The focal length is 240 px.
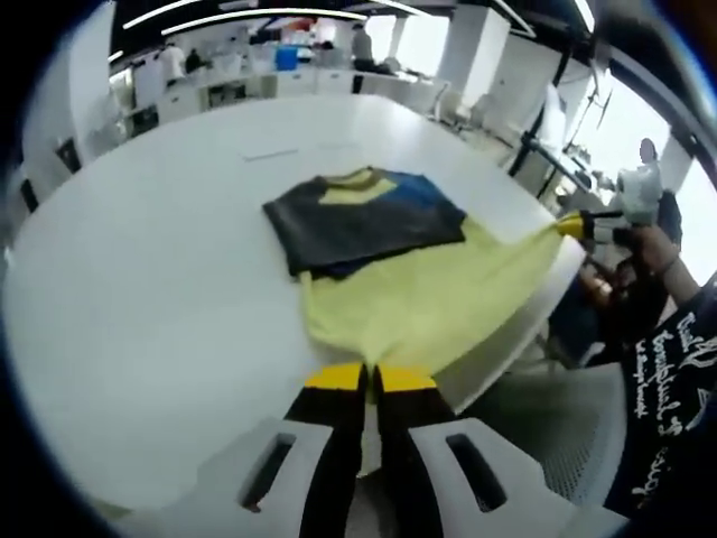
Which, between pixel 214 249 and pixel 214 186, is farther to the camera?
pixel 214 186

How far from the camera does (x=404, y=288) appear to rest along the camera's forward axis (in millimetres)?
294

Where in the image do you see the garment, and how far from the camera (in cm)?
[420,297], 28.7 cm

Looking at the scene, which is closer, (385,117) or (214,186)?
(214,186)

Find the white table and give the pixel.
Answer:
[146, 269]

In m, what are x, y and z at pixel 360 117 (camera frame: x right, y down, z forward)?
(-0.025, -0.509, 0.719)

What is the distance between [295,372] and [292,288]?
99 mm

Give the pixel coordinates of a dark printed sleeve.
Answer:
[667,381]

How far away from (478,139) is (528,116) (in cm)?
120.4

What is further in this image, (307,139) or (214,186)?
(307,139)

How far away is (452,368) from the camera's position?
0.782ft

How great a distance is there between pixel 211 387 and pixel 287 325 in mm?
111

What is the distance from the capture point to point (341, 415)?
7.0cm

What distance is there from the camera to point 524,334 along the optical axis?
27.7 centimetres

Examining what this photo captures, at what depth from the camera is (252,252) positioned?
0.290 metres

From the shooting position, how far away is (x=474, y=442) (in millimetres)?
49

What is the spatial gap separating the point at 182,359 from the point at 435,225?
15.99 inches

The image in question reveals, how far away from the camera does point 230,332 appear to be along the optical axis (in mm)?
219

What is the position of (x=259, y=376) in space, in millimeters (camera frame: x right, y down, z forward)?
(-107, 111, 198)

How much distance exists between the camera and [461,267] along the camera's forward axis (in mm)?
335
